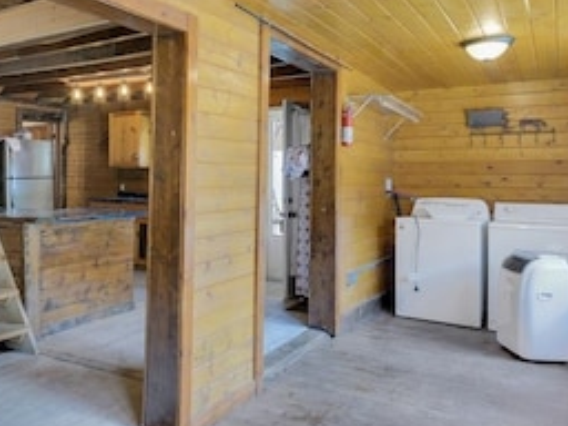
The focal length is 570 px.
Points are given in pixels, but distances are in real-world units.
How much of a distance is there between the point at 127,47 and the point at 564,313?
3.70 metres

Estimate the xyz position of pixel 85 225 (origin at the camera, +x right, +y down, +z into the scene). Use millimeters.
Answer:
(-1646, 97, 4535)

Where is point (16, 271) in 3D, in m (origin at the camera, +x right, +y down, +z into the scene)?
(-2.02, 0.44, 4.10)

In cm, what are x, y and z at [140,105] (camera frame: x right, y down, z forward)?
(-197, -146, 743)

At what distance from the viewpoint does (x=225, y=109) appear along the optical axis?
2988 millimetres

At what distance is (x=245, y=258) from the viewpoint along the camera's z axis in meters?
3.33

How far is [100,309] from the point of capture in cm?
482

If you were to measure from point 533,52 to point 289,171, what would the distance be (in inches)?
92.8

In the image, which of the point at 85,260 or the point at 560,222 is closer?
the point at 85,260

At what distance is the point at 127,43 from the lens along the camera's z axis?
425 cm

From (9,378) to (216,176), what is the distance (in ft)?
5.90

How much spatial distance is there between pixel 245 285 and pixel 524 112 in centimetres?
390

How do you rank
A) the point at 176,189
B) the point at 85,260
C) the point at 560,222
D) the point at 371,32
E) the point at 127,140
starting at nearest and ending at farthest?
the point at 176,189 < the point at 371,32 < the point at 85,260 < the point at 560,222 < the point at 127,140

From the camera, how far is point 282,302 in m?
5.85

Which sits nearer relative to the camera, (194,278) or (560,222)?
(194,278)

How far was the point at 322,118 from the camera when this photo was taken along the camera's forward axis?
15.3ft

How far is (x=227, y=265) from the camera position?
313 cm

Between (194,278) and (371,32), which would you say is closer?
(194,278)

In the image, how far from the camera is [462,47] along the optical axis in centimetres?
433

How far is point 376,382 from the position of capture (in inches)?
153

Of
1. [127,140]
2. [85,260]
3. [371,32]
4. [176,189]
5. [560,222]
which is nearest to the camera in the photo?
[176,189]

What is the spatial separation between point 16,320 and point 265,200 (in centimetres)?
191

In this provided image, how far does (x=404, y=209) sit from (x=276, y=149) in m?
1.52
